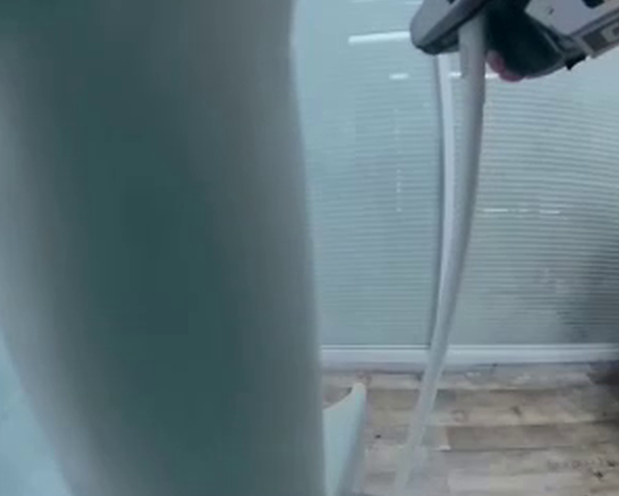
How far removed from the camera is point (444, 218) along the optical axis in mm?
1160

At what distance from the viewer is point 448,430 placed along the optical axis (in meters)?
0.89

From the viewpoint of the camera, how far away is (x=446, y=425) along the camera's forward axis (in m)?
0.91

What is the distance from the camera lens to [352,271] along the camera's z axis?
4.119 feet

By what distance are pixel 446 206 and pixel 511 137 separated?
34.0cm

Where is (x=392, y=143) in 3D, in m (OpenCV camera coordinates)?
(0.288, -0.368, 1.121)

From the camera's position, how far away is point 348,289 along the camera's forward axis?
1.28 metres

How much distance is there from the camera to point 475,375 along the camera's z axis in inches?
45.77

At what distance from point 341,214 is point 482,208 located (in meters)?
0.51

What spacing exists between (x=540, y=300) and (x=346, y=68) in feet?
3.75

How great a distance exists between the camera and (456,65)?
102.7 cm

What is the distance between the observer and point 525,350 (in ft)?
3.99

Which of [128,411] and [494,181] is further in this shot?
[494,181]

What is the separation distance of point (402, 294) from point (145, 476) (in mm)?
1286

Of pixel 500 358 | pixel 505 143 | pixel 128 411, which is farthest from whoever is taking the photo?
pixel 500 358

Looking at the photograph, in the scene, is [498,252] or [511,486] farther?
[498,252]

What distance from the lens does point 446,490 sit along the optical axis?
2.205ft

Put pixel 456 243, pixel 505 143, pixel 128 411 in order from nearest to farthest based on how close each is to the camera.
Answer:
pixel 128 411 → pixel 456 243 → pixel 505 143

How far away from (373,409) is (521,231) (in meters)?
0.86

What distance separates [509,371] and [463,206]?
1.25 metres

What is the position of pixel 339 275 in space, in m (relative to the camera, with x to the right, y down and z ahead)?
(0.122, 0.106, 1.268)

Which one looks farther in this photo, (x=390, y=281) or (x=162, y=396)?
(x=390, y=281)

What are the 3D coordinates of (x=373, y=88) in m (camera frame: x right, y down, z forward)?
(0.224, -0.549, 1.085)
